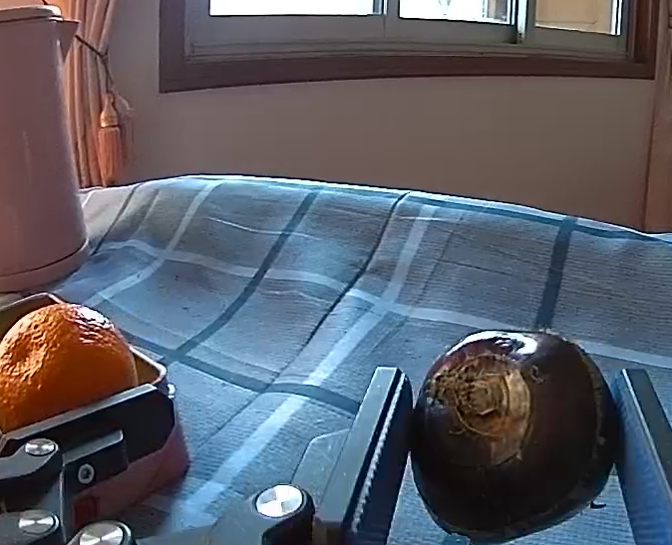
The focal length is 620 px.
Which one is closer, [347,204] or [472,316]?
[472,316]

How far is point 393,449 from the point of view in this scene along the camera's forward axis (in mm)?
103

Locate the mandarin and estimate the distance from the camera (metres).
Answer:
(61, 363), 0.149 metres

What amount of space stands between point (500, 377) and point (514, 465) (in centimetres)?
1.7

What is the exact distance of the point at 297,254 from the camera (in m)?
0.453

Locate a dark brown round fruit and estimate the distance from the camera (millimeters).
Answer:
(511, 432), 102 millimeters

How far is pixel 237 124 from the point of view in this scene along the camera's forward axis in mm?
1314

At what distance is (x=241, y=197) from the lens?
0.519m

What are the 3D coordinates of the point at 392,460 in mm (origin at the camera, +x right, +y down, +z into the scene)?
(8, 32, 101)

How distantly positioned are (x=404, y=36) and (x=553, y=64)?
1.833 feet

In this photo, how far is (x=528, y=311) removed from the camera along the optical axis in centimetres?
37.1

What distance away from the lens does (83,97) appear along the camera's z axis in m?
1.045

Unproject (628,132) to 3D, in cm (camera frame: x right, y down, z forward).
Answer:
(107.8, -52.7, 205.2)

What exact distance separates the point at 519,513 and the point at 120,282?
1.370ft

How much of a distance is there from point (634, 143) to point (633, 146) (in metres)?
0.014

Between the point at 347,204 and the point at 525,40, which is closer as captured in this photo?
the point at 347,204

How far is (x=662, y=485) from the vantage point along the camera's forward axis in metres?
0.073

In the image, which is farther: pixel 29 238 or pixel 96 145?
pixel 96 145

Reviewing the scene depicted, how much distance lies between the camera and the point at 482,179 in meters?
1.741
